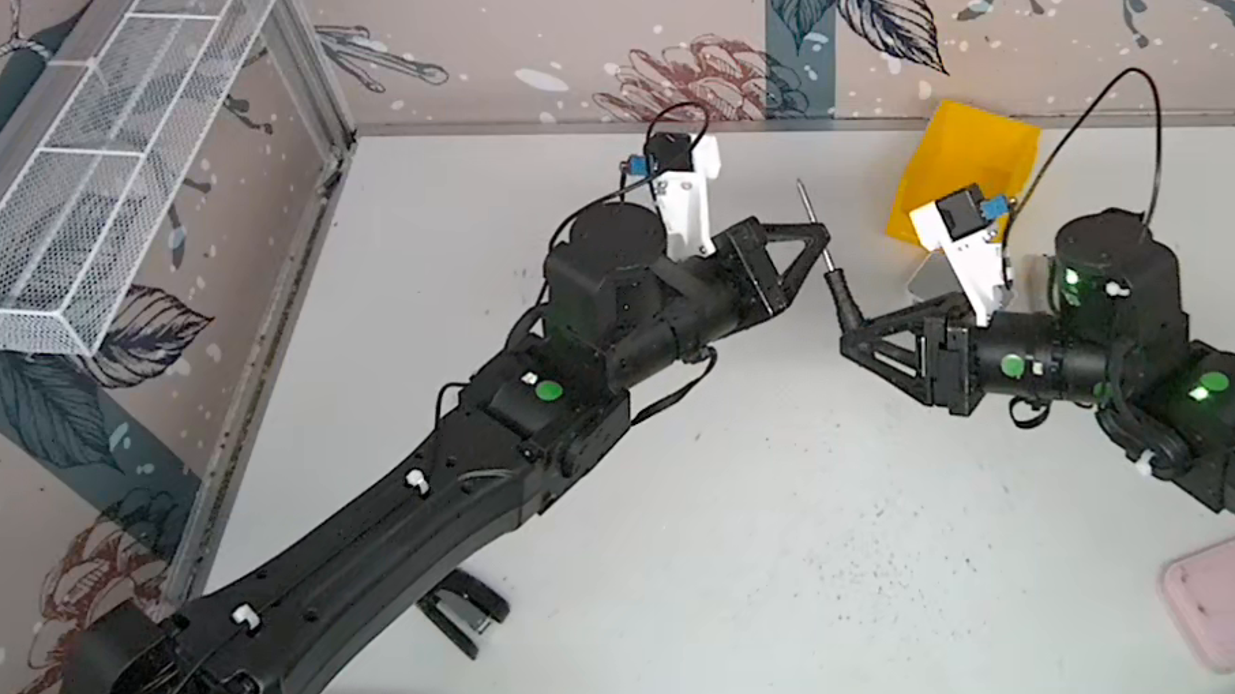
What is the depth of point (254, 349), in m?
1.09
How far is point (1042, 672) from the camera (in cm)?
83.1
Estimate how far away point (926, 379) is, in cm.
66.9
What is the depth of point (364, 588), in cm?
46.7
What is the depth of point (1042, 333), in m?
0.65
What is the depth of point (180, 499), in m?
0.95
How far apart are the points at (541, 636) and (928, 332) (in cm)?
45.1
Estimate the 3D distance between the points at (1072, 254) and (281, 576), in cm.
45.7
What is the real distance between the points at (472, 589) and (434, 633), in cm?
4.6
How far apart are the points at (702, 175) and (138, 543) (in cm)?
64.5
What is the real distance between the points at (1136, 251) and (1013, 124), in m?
0.56
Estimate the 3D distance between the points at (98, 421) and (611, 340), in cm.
55.3
